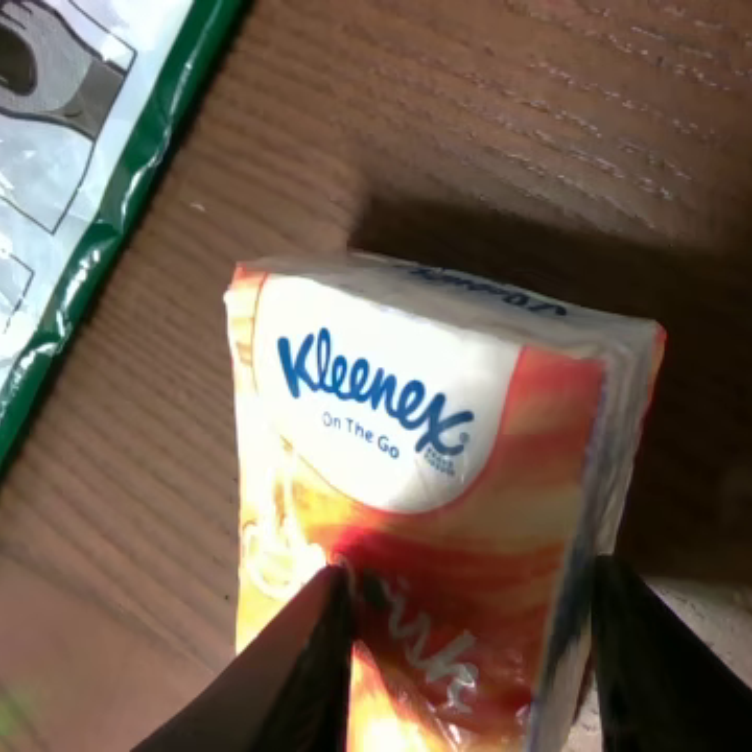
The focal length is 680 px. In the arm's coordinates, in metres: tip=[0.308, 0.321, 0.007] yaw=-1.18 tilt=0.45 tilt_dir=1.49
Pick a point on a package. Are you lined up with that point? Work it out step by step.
Package: pixel (443, 393)
Spot straight below the gripper: (456, 622)
Offset right in the picture ≈ 0.004 m
Offset up in the picture ≈ 0.036 m
Picture right, in the arm's axes = (cos(yaw), sin(yaw)) = (cos(-1.18), sin(-1.18)) = (0.381, -0.925)
Picture up, in the arm's axes = (-sin(yaw), cos(yaw)) = (0.925, 0.381)
Move = offset right · picture right + offset up · picture up = 0.004 · (0.381, -0.925) + 0.036 · (0.925, 0.381) = (0.035, 0.010) m
Target = tip + move = (0.308, 0.321) + (0.035, 0.010) = (0.343, 0.331) m
Length of the move = √(0.035² + 0.010²) = 0.036 m
Lined up (within 0.02 m)? 0.036 ≥ 0.02, so no
